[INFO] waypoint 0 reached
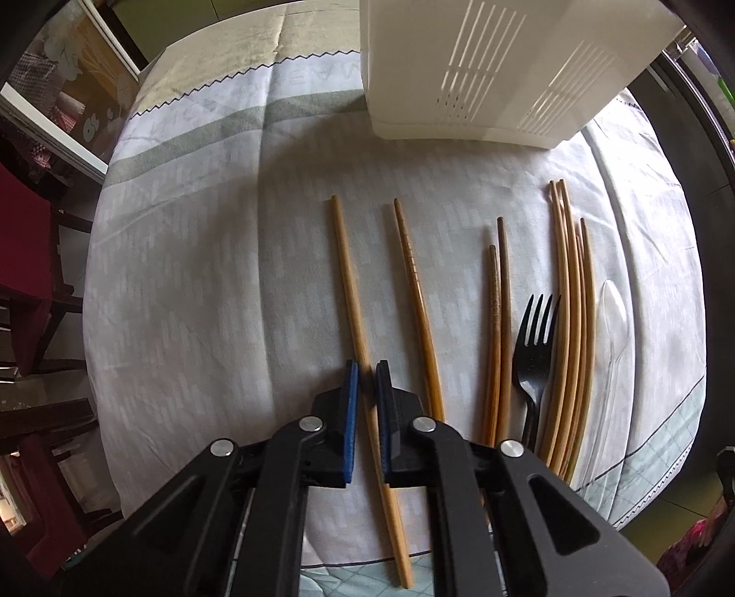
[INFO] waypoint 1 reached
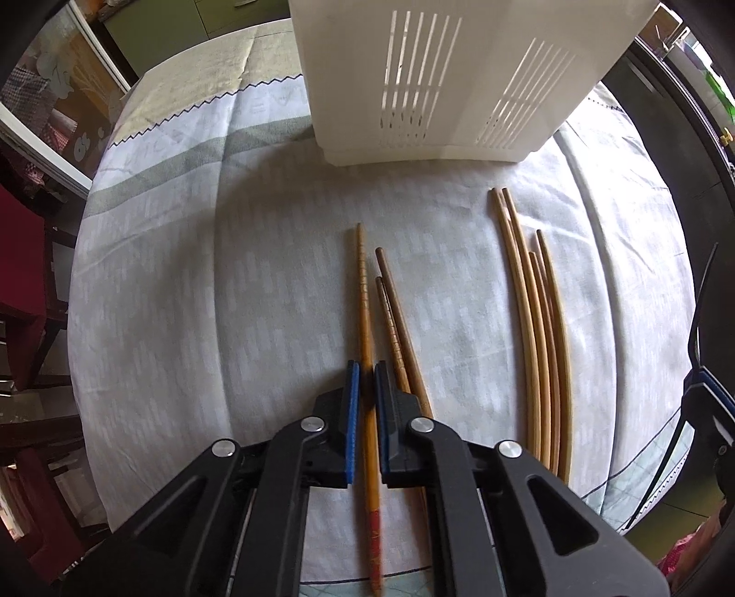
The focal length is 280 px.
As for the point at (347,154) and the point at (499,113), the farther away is the point at (347,154).
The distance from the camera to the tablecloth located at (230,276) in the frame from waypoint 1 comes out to 135 millimetres.
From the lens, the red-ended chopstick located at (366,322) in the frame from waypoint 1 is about 131 millimetres away.
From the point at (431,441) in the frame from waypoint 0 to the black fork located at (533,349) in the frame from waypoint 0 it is 91 millimetres.
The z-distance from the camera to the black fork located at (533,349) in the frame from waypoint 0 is 129 millimetres.
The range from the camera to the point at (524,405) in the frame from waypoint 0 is 128 millimetres.
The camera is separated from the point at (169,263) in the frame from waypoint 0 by 133 millimetres.
